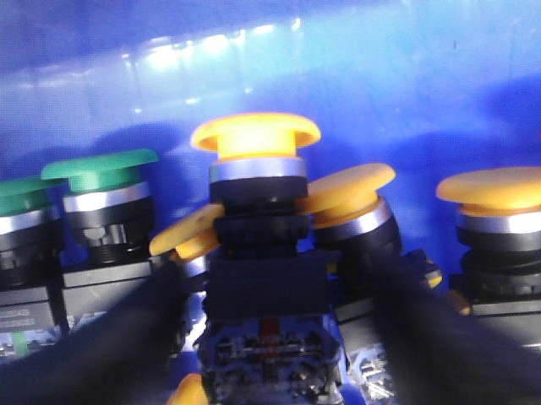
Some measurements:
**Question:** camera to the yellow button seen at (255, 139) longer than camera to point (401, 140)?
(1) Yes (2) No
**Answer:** (2) No

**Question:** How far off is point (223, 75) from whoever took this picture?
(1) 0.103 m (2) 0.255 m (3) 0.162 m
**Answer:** (3) 0.162 m

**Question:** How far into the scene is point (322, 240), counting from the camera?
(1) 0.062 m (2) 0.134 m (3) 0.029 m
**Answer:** (2) 0.134 m

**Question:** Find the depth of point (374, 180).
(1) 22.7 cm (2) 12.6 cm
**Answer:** (2) 12.6 cm

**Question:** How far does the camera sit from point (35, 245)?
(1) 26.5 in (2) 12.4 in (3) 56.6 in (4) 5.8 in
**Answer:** (4) 5.8 in

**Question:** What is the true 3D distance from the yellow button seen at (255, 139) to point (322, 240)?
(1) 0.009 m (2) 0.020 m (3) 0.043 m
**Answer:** (3) 0.043 m

